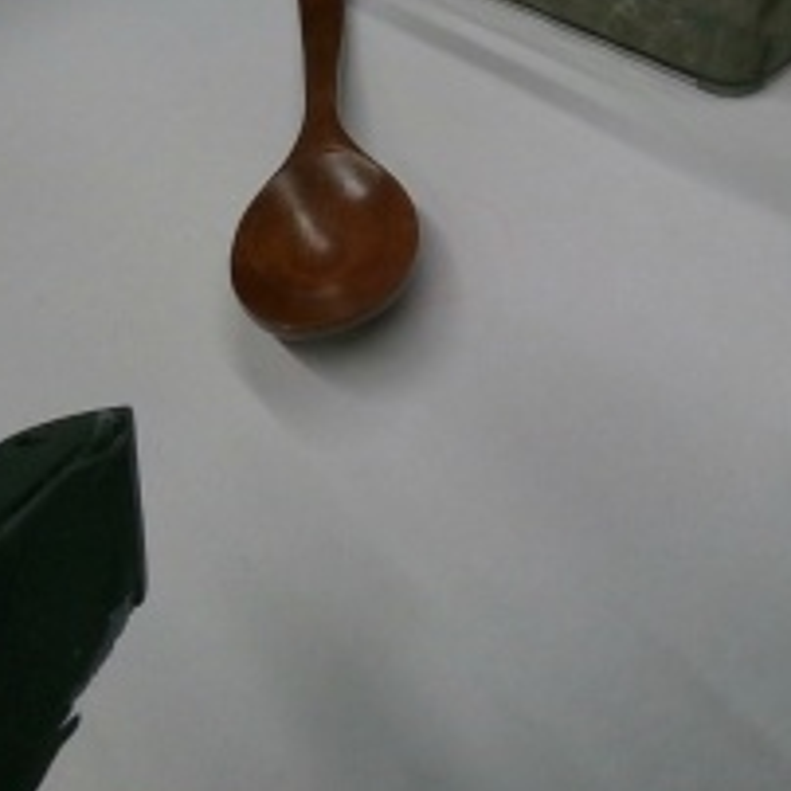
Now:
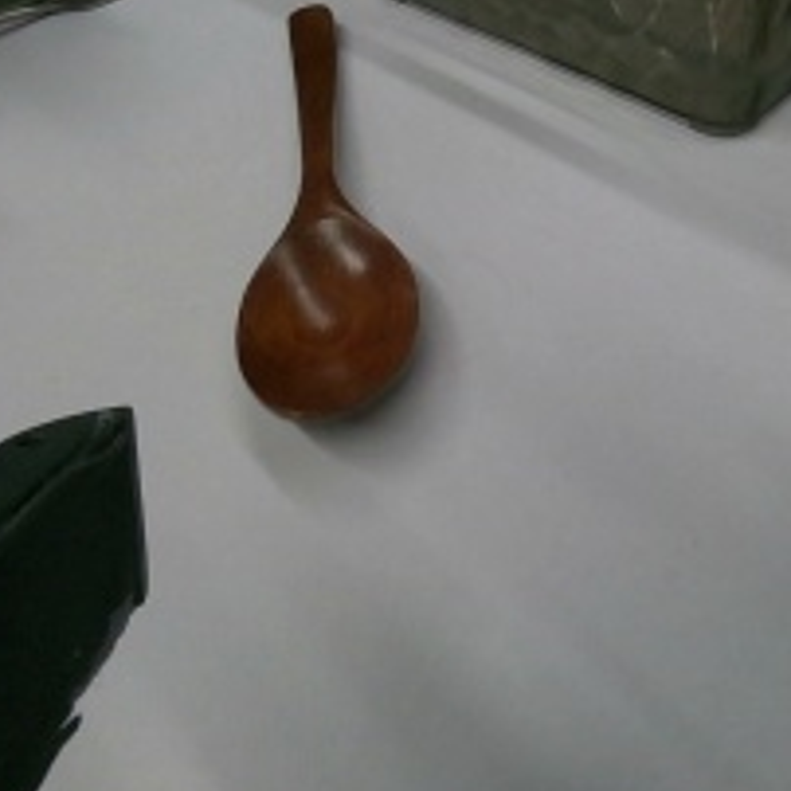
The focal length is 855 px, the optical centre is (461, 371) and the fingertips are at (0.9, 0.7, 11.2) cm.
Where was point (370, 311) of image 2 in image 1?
[367, 242]
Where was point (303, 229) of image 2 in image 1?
[304, 161]
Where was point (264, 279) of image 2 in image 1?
[263, 205]
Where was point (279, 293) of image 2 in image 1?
[276, 218]
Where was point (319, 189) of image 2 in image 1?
[321, 127]
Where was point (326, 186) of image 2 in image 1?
[330, 124]
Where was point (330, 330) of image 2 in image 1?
[327, 256]
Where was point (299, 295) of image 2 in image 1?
[298, 221]
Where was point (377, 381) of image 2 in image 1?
[372, 303]
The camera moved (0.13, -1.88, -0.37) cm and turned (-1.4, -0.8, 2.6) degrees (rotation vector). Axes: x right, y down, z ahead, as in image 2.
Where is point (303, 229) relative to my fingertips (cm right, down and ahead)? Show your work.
Same point in image 1: (304, 161)
Lens distortion: small
Without the rotation = (304, 161) rotated by (1.4, 0.8, -2.6) degrees = (306, 146)
Shift in y = 146 - 229 = -83 px
Pixels from centre = 146 - 371 = -225 px
Depth = (focal length * move down - pixels from centre * move ahead) / shift = (855 * (-1.88) - (-225) * (-0.37)) / (-83) = (-1607.4 - 83.25) / (-83) = -1690.65 / (-83) = 20.4 cm
Right of the camera = (x - centre x) * depth / focal length = (303 - 461) * 20.4 / 855 = -3.8 cm
Down from the camera = (y - centre y) * depth / focal length = (229 - 371) * 20.4 / 855 = -3.4 cm
From the fingertips = (right, down, depth) - fingertips = (-3.8, -3.4, 20.4) - (0.9, 0.7, 11.2) = (-4.7, -4.1, 9.2) cm
Between the fingers? no
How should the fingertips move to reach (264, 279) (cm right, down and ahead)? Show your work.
Same point in image 1: (263, 205)
Lens distortion: small
Without the rotation = (263, 205) rotated by (1.4, 0.8, -2.6) degrees = (267, 193)
Shift in y = 193 - 279 = -86 px
Pixels from centre = 193 - 371 = -178 px
Depth = (focal length * move down - pixels from centre * move ahead) / shift = (855 * (-1.88) - (-178) * (-0.37)) / (-86) = (-1607.4 - 65.86) / (-86) = -1673.26 / (-86) = 19.5 cm
Right of the camera = (x - centre x) * depth / focal length = (264 - 461) * 19.5 / 855 = -4.5 cm
Down from the camera = (y - centre y) * depth / focal length = (279 - 371) * 19.5 / 855 = -2.1 cm
From the fingertips = (right, down, depth) - fingertips = (-4.5, -2.1, 19.5) - (0.9, 0.7, 11.2) = (-5.4, -2.8, 8.3) cm
Between the fingers? no
